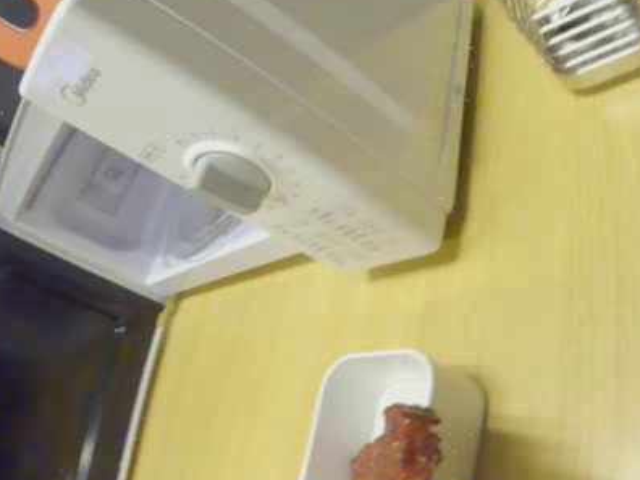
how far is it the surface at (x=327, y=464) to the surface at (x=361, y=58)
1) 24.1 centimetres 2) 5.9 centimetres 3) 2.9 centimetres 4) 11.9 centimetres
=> 1) 24.1 centimetres
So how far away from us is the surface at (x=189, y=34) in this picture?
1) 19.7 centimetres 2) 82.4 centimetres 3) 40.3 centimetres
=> 1) 19.7 centimetres
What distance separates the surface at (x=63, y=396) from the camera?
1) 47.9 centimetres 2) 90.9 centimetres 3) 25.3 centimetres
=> 1) 47.9 centimetres
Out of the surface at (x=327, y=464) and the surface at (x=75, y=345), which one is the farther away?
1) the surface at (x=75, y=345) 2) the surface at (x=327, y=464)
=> 1) the surface at (x=75, y=345)
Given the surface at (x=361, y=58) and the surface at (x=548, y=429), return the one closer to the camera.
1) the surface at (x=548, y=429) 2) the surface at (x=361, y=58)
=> 1) the surface at (x=548, y=429)
